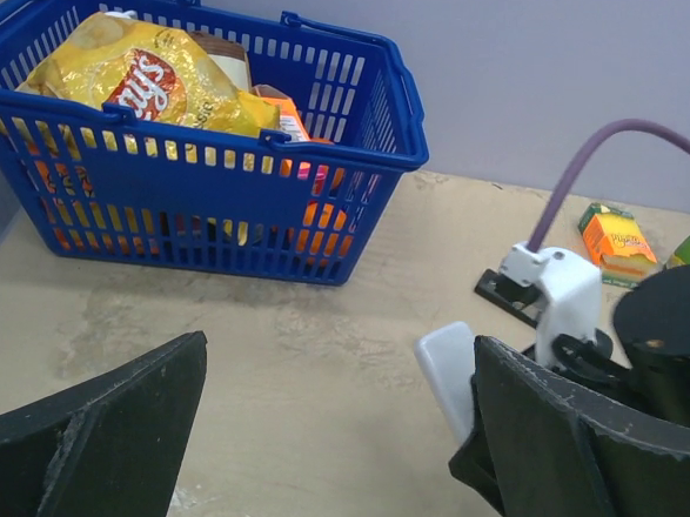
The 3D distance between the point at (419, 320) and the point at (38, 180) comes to 40.9 centimetres.
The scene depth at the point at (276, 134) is 37.2 centimetres.
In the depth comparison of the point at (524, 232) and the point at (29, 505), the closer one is the point at (29, 505).
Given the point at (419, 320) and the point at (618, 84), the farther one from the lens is the point at (618, 84).
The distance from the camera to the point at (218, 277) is 52.6 centimetres.
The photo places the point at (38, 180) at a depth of 41.9 centimetres.
